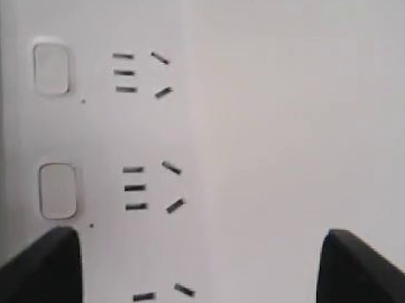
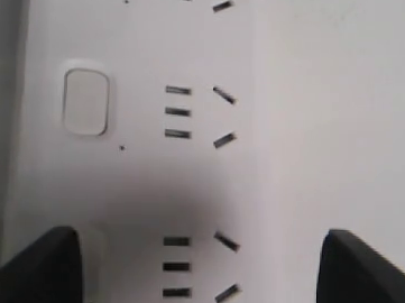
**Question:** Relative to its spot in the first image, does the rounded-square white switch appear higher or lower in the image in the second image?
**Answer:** Higher.

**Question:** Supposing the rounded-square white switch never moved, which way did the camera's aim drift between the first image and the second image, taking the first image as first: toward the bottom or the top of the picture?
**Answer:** The bottom.

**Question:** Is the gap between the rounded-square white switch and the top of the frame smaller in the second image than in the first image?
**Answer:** Yes.

